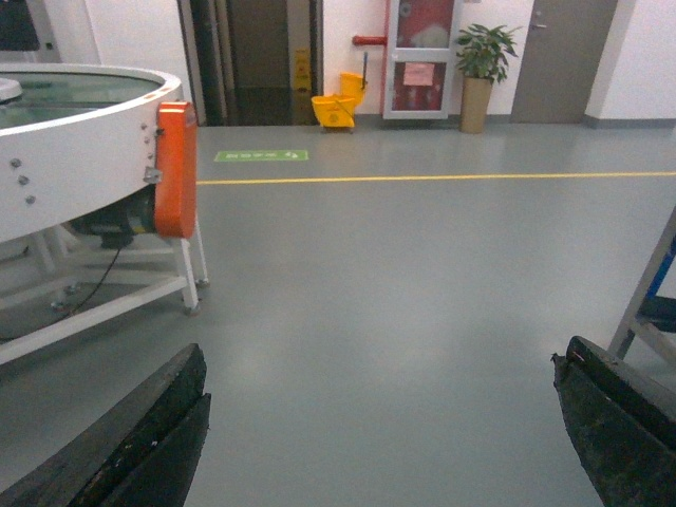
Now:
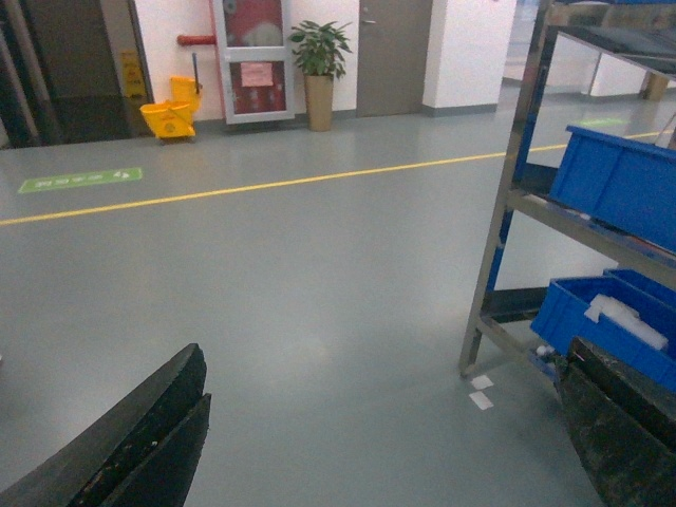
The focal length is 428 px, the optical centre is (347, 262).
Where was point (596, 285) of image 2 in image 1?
out of view
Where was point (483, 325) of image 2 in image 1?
[638, 326]
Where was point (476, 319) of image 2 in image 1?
[632, 320]
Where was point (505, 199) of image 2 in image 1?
out of view
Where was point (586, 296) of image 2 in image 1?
out of view
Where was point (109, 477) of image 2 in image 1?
on the gripper
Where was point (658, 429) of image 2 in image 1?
on the gripper
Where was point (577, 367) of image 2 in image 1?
on the gripper
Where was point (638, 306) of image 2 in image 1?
out of view
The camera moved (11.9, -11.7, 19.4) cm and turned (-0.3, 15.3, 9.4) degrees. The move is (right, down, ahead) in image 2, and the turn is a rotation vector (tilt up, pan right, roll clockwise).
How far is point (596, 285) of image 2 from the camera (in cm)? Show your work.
Same point in image 1: out of view, so can't triangulate
Depth by eye ≈ 126.6 cm
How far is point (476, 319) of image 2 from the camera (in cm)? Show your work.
Same point in image 1: (632, 320)
Lens distortion: small
Without the rotation = (632, 320) rotated by (0.3, -15.3, -9.4) degrees = (494, 278)
Parallax in y = 278 - 319 = -41 px
Pixels from centre = 278 - 262 = 16 px
Depth = (focal length · move down - pixels from centre · move ahead) / parallax = (428 · (-11.7) - 16 · 19.4) / (-41) = (-5007.6 - 310.4) / (-41) = -5318 / (-41) = 129.7 cm
